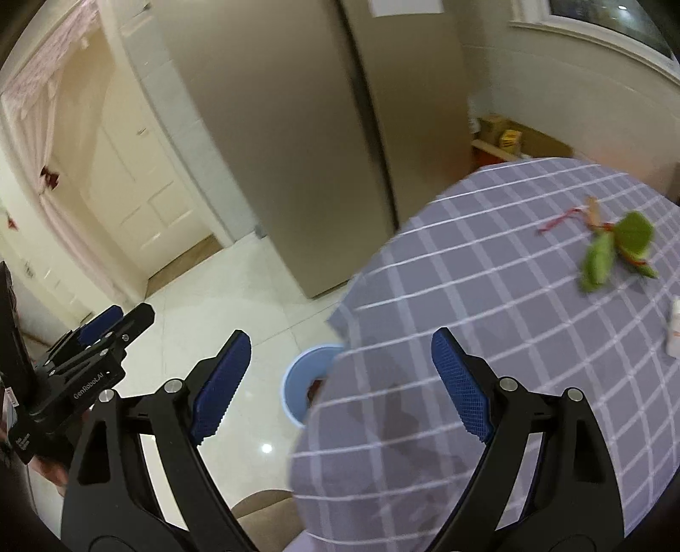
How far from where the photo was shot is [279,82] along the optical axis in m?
0.547

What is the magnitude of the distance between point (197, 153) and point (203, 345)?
1.002 metres

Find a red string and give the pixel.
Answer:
[571,212]

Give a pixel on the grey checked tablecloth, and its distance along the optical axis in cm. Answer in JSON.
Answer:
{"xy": [466, 276], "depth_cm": 18.6}

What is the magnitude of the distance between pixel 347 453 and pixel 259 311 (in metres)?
1.108

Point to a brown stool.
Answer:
(264, 514)

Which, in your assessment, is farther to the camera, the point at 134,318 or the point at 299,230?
the point at 299,230

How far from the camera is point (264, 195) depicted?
73.5 cm

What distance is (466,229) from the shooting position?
21.7 cm

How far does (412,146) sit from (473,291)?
31.32 inches

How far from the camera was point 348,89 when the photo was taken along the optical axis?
2.061ft

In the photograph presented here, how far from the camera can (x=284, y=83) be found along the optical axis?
1.816 ft

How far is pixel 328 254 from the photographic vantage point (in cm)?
98.1

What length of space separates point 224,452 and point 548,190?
1.167 meters

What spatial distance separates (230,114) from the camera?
0.551 m

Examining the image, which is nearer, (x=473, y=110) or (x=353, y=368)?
(x=353, y=368)

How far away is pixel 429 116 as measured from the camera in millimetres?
782

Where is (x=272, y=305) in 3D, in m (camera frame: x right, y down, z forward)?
(-0.320, 0.203, 1.161)

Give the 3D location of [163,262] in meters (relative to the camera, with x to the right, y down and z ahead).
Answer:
(-1.376, 0.009, 1.689)

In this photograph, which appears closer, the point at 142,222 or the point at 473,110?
the point at 473,110
